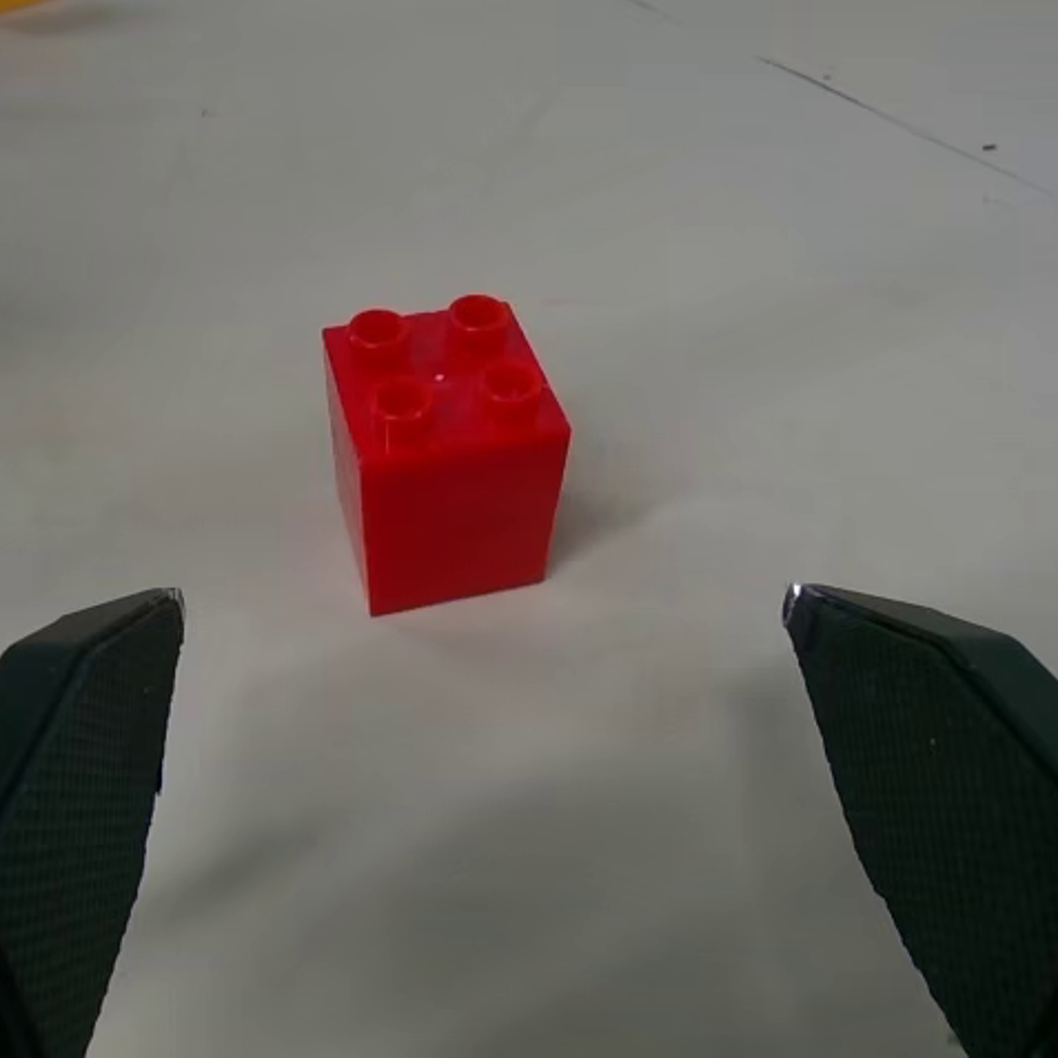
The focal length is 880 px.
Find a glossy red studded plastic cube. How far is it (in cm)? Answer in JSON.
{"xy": [446, 453], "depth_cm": 11.9}
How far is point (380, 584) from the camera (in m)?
0.137
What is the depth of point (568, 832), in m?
0.116
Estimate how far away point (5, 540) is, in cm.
15.5
